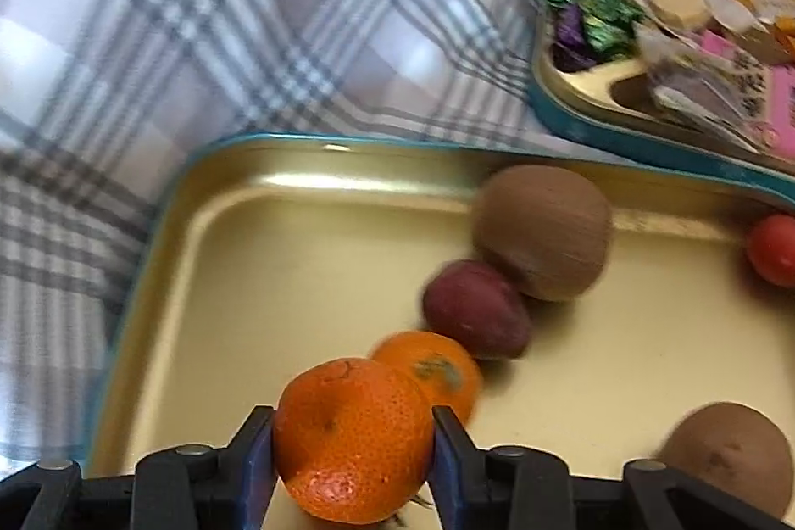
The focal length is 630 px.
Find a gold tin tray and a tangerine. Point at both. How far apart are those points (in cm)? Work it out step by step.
Gold tin tray: at (291, 252), depth: about 26.5 cm
Tangerine: at (353, 427), depth: about 12.8 cm
Offset across the image: about 4.9 cm
Depth offset = 26.5 - 12.8 = 13.7 cm
Distance = sqrt(offset across the image^2 + depth offset^2) = sqrt(4.9^2 + 13.7^2) = 14.5 cm
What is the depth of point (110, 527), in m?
0.091
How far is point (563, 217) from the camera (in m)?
0.230
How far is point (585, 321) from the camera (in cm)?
25.0
